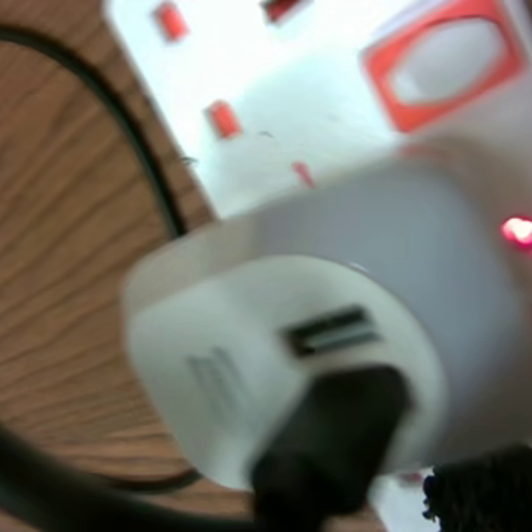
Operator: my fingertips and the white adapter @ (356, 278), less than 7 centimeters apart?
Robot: yes
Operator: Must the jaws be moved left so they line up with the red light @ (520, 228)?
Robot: no
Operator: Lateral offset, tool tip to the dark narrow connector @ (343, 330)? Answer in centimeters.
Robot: 1.7 centimeters right
